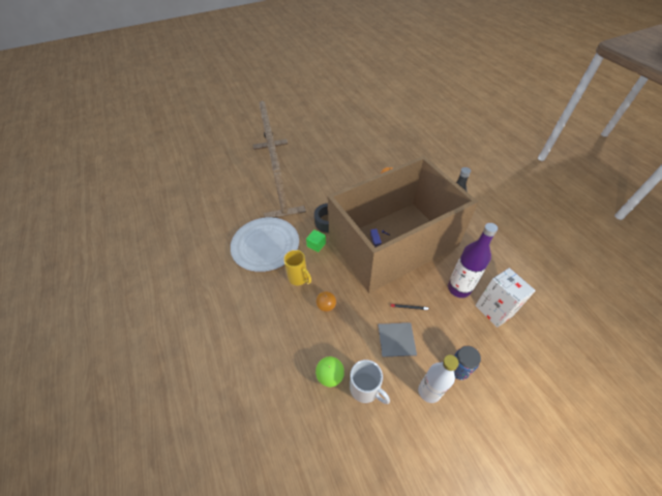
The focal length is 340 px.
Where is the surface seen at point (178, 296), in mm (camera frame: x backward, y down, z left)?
(-1126, 157, 499)

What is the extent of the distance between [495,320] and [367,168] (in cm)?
79.6

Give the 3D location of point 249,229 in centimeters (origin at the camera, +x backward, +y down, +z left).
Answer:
(-127.6, -6.7, 30.1)

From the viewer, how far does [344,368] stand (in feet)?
3.181

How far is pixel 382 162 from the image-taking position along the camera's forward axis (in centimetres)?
150.5

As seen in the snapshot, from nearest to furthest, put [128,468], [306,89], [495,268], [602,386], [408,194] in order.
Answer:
[128,468] → [602,386] → [495,268] → [408,194] → [306,89]

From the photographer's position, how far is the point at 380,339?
3.329 feet

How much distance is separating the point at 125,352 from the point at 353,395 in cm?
67.6

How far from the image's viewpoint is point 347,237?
1.075 meters

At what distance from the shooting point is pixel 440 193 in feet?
3.837

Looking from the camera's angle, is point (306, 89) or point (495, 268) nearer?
point (495, 268)

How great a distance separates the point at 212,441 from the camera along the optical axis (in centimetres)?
86.7

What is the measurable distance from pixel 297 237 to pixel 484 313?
66.6 cm

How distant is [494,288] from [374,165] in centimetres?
75.9

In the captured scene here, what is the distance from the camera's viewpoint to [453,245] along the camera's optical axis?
1189 millimetres

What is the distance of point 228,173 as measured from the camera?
4.889 feet

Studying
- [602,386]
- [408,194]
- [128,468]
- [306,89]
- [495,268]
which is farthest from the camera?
[306,89]

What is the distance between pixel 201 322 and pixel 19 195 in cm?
107.3

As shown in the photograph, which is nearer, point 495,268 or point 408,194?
point 495,268

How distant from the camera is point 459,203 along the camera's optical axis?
1.101 m

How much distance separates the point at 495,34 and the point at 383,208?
1.834 m

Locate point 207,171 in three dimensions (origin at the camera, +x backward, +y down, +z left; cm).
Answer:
(-150.2, -33.6, 53.9)
